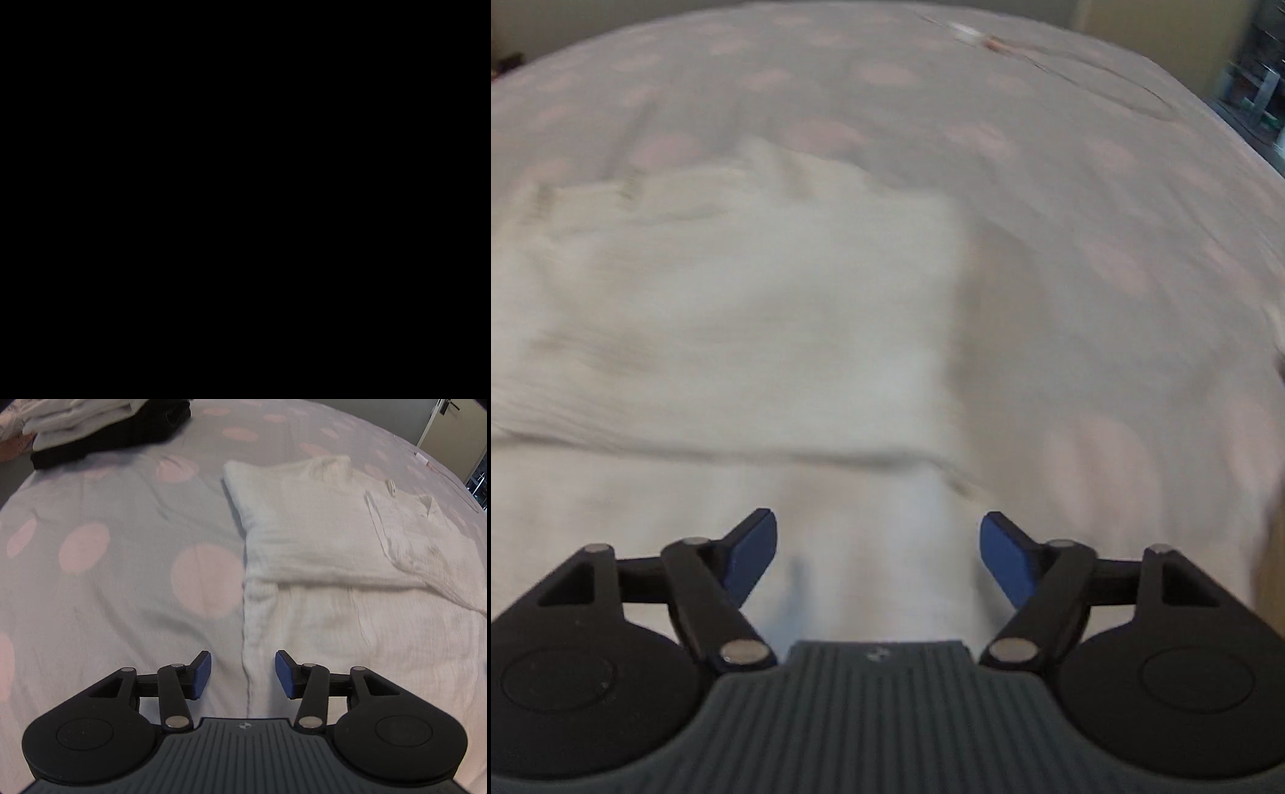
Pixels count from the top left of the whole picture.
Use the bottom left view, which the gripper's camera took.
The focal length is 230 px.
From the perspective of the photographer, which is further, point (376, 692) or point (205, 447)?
point (205, 447)

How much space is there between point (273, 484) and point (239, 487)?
0.181ft

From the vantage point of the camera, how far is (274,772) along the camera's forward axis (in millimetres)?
42

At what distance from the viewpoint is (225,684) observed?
6.46 inches

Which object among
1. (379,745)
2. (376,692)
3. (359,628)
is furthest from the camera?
(359,628)

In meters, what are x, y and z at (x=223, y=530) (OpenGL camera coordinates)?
(-0.025, 0.077, -0.229)

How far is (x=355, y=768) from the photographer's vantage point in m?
0.040

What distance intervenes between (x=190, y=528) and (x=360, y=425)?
0.925 meters

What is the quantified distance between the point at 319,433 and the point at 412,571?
42.5 centimetres

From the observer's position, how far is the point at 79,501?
0.770 ft

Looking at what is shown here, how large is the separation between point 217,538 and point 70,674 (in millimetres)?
195

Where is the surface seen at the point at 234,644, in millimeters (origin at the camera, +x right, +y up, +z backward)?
(-9, -34, -178)

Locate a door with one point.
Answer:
(450, 422)

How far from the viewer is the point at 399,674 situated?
178mm

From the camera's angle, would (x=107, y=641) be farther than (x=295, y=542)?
No

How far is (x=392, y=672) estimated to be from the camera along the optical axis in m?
0.178

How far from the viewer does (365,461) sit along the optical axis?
0.388 metres

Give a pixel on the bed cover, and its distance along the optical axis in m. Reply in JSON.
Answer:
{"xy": [115, 545], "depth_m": 0.207}

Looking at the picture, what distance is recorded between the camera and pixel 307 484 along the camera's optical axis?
0.287 metres

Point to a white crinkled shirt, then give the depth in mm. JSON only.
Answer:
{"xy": [328, 545], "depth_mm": 215}
